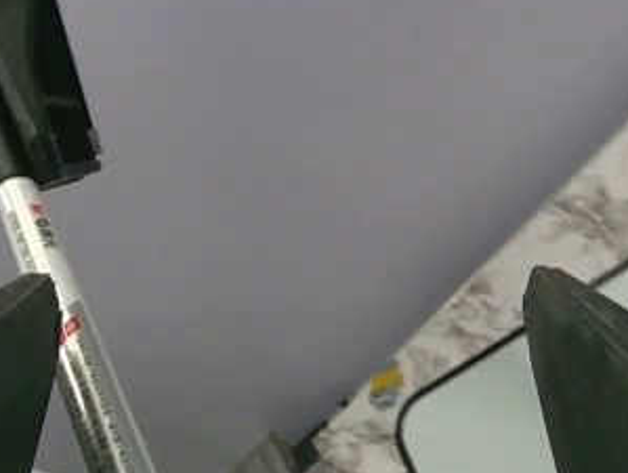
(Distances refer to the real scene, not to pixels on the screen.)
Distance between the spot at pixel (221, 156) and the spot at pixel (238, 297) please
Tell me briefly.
About 5.7 inches apart.
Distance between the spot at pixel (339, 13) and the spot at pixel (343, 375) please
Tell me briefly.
About 14.9 inches apart.
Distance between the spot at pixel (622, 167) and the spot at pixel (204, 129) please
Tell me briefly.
About 16.3 inches apart.
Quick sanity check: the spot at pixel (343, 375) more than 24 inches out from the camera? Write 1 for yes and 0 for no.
1
